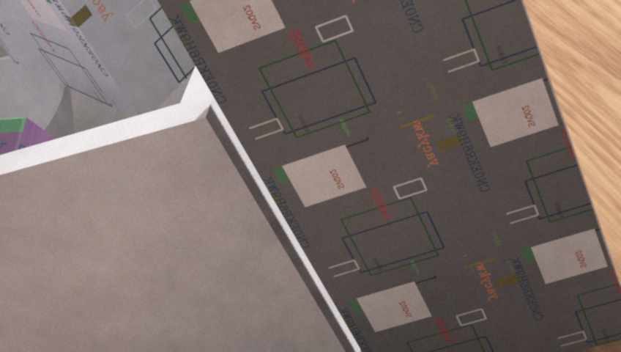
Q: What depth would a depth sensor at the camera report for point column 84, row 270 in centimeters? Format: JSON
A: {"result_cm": 35.1}
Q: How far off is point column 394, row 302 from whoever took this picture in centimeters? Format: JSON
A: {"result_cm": 31.9}
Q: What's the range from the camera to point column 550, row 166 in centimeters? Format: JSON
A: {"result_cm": 28.5}
